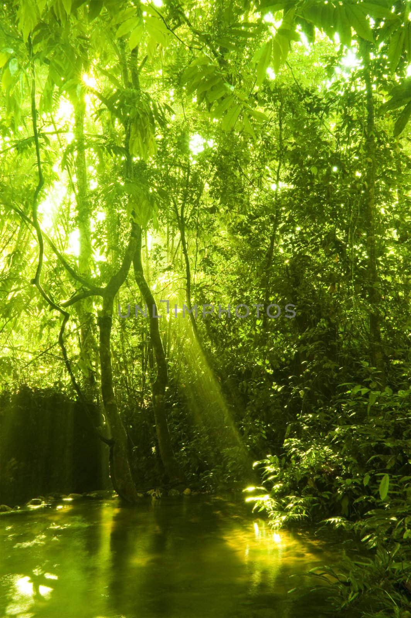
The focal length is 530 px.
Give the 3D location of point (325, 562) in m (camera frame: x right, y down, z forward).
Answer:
(0.84, 1.78, 3.73)

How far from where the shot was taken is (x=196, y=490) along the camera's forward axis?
262 inches

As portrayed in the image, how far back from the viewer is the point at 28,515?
6.30 m

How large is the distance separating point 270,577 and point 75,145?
404cm

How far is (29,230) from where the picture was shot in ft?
16.9

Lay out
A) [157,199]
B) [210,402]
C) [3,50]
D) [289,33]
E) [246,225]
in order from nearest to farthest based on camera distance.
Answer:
[289,33] → [3,50] → [157,199] → [246,225] → [210,402]

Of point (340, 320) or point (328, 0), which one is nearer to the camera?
point (328, 0)

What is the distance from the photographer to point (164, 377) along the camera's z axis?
6730 millimetres

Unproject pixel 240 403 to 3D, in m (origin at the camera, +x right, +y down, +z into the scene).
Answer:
(0.44, 1.17, 6.57)

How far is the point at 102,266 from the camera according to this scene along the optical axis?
563cm

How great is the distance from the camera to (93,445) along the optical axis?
7.95 m

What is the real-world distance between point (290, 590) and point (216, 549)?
145cm

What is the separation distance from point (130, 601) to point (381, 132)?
407 cm

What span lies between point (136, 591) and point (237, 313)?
3.47 meters

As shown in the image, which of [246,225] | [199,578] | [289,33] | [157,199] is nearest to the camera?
[289,33]

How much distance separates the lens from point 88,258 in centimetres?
578

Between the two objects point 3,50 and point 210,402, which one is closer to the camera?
point 3,50

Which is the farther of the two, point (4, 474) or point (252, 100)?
point (4, 474)

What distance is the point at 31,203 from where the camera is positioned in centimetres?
430

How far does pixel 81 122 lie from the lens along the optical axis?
5.29m

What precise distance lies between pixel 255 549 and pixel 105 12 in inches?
150

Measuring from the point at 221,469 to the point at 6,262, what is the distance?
11.9 ft

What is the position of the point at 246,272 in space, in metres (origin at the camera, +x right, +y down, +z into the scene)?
(0.48, -0.42, 6.15)
